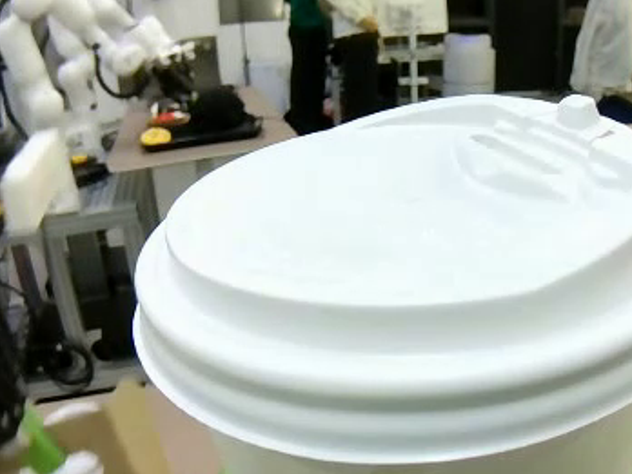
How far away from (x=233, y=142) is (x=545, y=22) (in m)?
5.703

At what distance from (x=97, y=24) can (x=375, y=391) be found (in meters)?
2.307

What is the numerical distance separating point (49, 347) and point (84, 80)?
43.93 inches

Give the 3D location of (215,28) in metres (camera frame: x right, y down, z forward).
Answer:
(-0.988, -1.975, 6.066)

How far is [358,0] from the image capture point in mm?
4008

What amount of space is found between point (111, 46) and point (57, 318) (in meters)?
1.083

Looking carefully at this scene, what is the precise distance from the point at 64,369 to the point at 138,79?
1223mm

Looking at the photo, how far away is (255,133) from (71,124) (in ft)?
3.824

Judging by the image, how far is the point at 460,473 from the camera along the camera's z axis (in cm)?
7.1

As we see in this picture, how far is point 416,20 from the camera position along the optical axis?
4.833 m

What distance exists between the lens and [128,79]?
2.109 m

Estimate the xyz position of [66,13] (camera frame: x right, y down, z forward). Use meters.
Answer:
(-0.811, -0.711, 1.945)

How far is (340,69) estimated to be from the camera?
167.79 inches

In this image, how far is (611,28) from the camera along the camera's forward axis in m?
3.104

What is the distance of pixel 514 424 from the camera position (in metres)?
0.065

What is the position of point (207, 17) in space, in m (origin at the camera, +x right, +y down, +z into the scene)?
(-1.057, -2.071, 6.018)

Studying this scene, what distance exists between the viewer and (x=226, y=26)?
6056 mm

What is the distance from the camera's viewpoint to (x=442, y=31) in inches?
193.73
